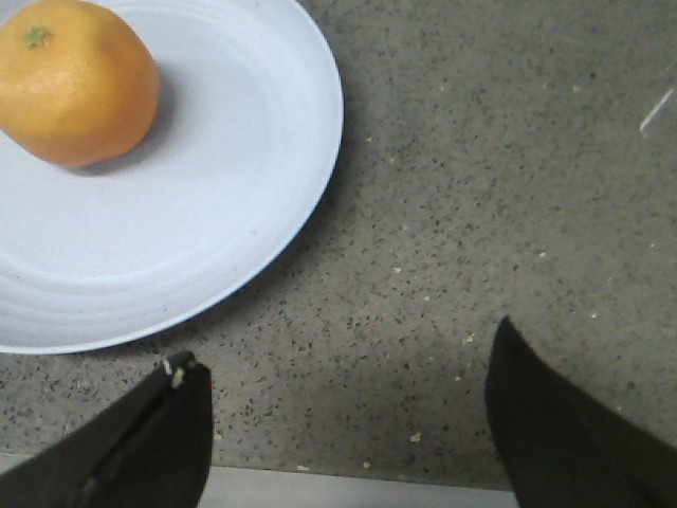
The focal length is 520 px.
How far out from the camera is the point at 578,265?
0.242 metres

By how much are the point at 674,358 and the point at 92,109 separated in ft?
0.882

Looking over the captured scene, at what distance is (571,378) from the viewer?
0.221 metres

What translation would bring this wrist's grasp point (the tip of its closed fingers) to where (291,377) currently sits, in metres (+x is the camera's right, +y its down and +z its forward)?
(-0.021, 0.025, 0.103)

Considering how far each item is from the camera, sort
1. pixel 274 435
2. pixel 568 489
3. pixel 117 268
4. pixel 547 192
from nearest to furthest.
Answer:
pixel 568 489 < pixel 274 435 < pixel 117 268 < pixel 547 192

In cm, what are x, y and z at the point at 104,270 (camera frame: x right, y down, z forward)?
(-10.4, 1.3, 23.6)

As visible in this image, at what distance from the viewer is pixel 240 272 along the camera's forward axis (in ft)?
0.719

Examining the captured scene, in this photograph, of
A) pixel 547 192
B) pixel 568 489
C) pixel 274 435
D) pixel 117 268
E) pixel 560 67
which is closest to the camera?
pixel 568 489

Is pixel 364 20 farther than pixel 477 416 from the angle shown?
Yes

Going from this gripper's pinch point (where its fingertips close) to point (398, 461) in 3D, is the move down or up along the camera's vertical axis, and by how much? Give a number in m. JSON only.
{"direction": "down", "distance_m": 0.055}

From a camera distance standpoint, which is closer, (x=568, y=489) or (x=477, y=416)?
(x=568, y=489)

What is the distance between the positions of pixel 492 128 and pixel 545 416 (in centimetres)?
21.1

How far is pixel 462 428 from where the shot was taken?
212mm

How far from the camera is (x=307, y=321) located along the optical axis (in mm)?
229

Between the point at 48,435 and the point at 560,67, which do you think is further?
the point at 560,67

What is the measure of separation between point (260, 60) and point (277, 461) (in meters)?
0.200

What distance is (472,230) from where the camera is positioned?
0.815 feet

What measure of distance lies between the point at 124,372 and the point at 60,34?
143 mm

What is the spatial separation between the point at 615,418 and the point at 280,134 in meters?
0.213

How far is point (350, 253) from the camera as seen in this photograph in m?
0.243

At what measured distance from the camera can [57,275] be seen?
0.235 meters

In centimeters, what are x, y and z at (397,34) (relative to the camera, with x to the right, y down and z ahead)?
(3.5, -11.9, 30.0)

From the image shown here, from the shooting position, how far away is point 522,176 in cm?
26.1

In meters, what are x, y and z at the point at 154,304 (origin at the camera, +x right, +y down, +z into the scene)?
(-0.077, 0.027, 0.222)

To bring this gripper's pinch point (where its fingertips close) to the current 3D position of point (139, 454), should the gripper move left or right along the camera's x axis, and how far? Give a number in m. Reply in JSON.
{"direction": "left", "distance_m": 0.033}

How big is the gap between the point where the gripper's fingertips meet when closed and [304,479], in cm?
10.7

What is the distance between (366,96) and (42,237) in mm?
175
